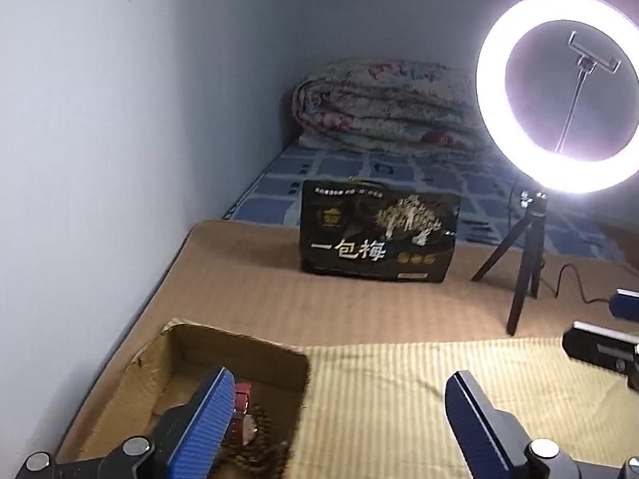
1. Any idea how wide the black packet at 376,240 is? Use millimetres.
Around 150 millimetres, I'd say.
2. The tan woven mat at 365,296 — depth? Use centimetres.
The depth is 53.7 centimetres.
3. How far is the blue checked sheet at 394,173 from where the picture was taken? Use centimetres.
Depth: 101.8 centimetres.
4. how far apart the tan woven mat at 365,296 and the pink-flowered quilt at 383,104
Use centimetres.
Approximately 80.6 centimetres.
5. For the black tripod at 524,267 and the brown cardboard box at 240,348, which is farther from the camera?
The black tripod is the more distant one.
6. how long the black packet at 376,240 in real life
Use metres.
I'd say 0.237 metres.
